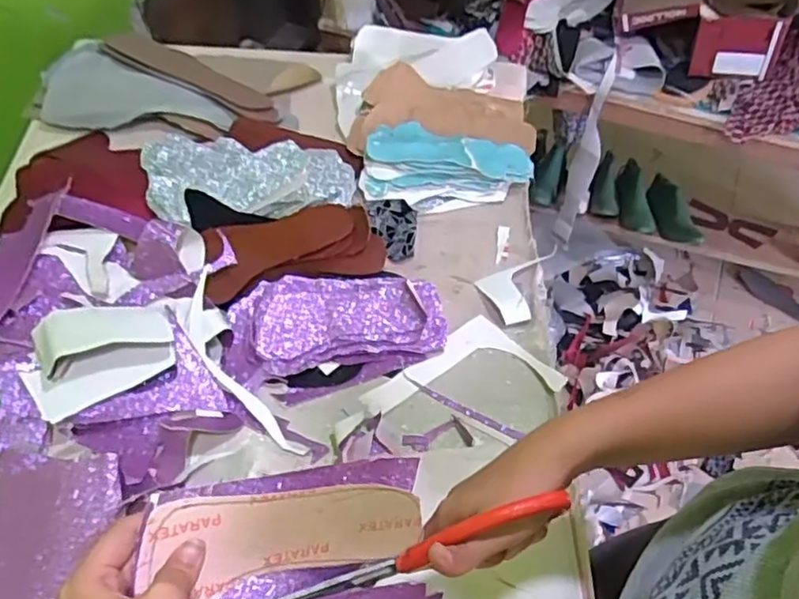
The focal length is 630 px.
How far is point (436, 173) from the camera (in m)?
0.750
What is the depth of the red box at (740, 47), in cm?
110.2
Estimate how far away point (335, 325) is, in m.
0.609
